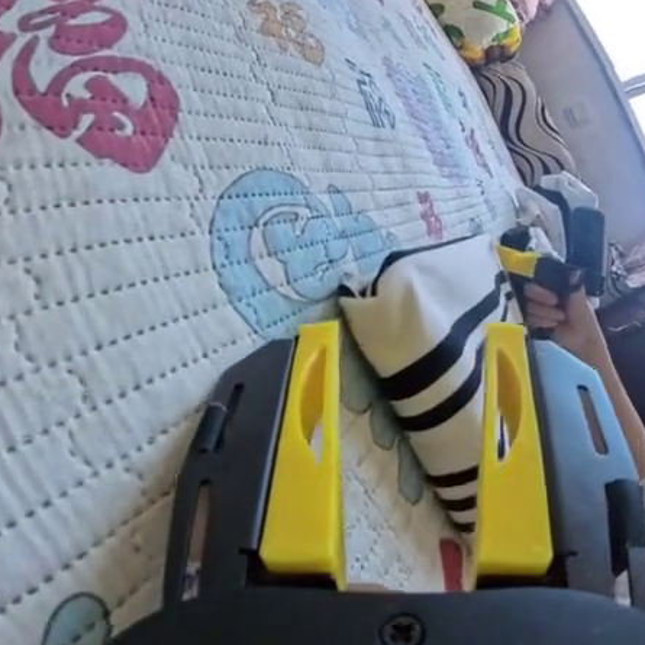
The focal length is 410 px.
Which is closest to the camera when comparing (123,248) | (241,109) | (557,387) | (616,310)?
(557,387)

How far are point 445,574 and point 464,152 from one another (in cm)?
54.5

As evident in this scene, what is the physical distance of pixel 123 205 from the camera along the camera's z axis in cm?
11.8

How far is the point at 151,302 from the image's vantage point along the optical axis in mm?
117

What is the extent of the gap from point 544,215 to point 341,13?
535mm

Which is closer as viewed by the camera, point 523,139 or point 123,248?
point 123,248

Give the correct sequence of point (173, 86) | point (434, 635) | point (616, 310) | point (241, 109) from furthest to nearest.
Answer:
point (616, 310) → point (241, 109) → point (173, 86) → point (434, 635)

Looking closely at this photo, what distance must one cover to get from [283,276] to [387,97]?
10.14 inches

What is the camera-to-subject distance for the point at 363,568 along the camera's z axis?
0.13 metres

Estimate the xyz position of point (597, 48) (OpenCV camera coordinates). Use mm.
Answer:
(1121, -1205, 1223)

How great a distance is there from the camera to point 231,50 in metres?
0.18

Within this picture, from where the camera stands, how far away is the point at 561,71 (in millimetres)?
1323

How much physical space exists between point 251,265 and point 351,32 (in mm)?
302

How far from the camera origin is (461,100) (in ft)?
2.18

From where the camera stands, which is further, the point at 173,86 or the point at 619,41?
the point at 619,41

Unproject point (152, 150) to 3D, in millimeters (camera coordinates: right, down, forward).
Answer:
(-63, -59, 133)

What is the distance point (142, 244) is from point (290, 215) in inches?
3.17

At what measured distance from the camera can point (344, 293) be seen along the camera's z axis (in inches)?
7.77

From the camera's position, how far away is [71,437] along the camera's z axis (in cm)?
8.6

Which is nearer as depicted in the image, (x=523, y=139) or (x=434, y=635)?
(x=434, y=635)

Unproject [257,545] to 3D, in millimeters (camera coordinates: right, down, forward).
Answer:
(-13, 40, 68)

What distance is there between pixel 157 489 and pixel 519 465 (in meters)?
0.09

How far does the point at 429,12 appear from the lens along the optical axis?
97.9 cm
